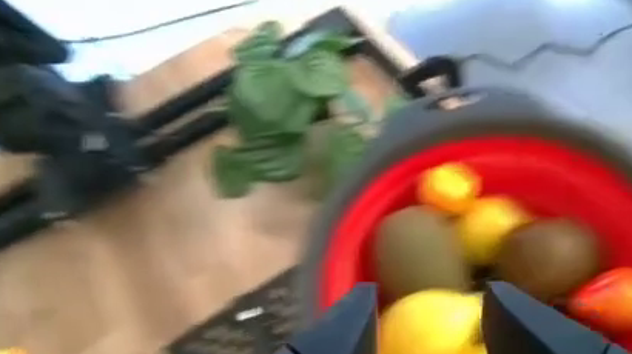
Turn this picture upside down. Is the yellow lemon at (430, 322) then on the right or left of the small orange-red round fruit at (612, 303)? right
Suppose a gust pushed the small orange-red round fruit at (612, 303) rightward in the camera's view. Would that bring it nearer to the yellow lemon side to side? no
